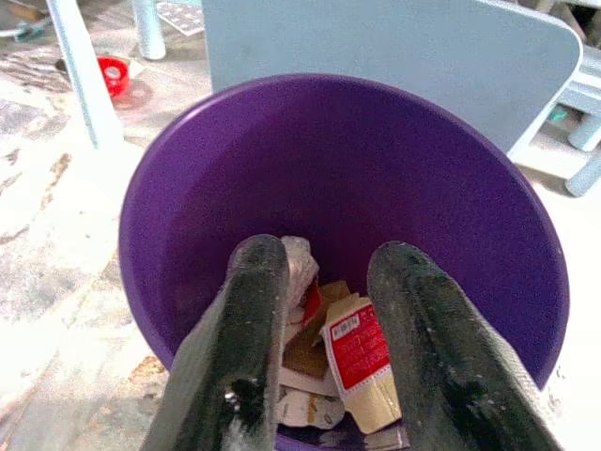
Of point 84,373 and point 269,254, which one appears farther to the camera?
point 84,373

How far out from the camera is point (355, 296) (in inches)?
18.39

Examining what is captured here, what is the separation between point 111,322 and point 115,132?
506 millimetres

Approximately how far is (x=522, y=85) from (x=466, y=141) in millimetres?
149

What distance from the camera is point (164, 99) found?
1.184 metres

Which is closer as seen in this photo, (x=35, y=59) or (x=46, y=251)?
(x=46, y=251)

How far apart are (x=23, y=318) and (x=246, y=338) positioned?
0.931m

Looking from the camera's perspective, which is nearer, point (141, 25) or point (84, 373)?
point (84, 373)

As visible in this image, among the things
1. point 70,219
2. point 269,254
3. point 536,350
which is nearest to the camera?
point 269,254

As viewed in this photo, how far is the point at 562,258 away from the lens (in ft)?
0.858

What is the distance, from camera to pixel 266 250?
0.089m

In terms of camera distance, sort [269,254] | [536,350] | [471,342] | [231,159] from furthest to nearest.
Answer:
[231,159]
[536,350]
[269,254]
[471,342]

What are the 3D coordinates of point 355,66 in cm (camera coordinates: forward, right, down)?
(42.5, 6.0, -17.8)

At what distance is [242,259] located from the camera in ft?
0.279

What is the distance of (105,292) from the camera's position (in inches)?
32.74

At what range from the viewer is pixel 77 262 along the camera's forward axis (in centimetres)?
86.4

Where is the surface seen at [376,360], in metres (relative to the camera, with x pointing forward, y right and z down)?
(0.377, 0.073, 0.133)

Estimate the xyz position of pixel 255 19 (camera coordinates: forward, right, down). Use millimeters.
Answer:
(410, -50, -222)

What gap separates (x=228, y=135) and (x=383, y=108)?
14.3cm

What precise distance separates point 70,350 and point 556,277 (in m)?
0.835

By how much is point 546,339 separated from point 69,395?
798 mm

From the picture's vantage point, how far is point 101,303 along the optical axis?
818 millimetres

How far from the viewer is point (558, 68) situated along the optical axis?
39.3 centimetres
